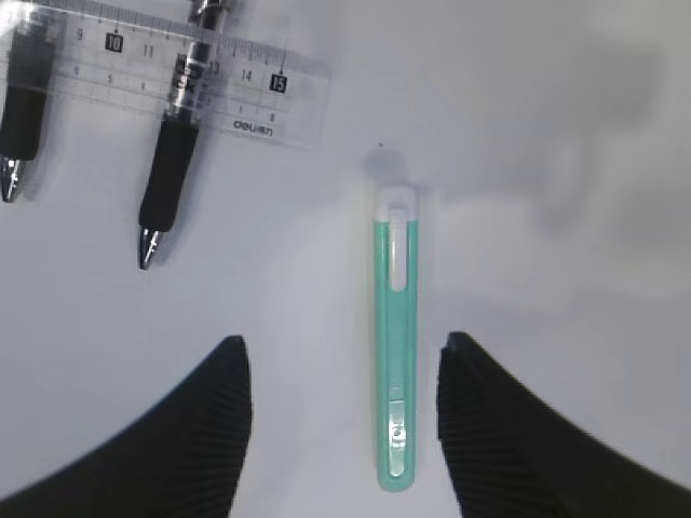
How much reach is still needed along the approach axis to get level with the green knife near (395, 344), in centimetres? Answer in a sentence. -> In the pointing direction, the distance still to close between the jaws and the green knife near (395, 344) is 6.2 centimetres.
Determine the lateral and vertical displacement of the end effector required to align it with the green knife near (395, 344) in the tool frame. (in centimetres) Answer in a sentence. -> The alignment correction needed for the green knife near (395, 344) in the end effector's frame is 2.1 centimetres to the right and 4.4 centimetres down.
